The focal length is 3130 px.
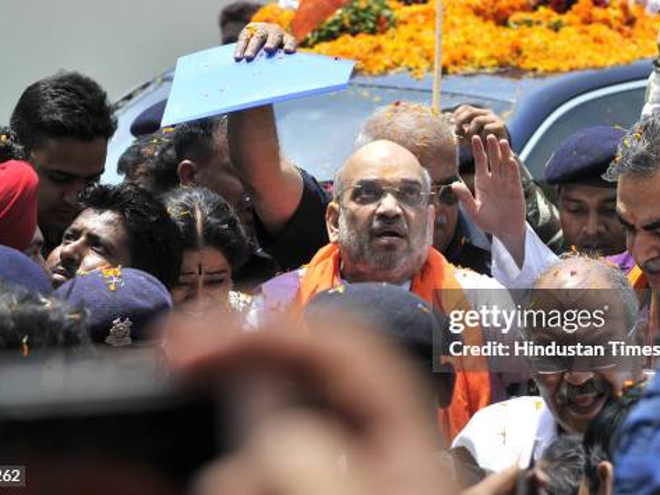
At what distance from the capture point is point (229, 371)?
286cm

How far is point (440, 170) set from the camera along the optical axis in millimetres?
9201

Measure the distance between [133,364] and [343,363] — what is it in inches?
21.0

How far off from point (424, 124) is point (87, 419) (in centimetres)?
652

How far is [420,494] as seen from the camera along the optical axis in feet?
10.2

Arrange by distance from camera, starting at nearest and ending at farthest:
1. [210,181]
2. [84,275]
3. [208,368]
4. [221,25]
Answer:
[208,368], [84,275], [210,181], [221,25]

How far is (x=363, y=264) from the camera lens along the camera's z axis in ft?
27.0

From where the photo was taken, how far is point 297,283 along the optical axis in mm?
8142

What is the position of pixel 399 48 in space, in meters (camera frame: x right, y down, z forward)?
(0.28, -0.81, 12.79)

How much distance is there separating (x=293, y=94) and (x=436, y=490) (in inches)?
199

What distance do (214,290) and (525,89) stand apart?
366 cm

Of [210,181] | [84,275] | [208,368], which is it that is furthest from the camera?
[210,181]

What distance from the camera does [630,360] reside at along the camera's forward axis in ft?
22.1

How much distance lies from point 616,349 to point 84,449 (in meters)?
4.07

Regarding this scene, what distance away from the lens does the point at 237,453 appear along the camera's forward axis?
9.47ft

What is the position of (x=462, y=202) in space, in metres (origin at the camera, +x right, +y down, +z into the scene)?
(0.38, -0.13, 9.02)

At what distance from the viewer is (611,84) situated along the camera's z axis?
12561 mm

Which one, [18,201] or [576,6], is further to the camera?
[576,6]

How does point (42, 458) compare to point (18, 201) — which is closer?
point (42, 458)

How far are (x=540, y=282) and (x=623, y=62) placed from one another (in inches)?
216

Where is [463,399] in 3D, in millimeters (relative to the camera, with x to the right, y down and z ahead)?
(319, 362, 7462)

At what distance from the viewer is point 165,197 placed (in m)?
9.03

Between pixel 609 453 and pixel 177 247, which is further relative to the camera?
pixel 177 247
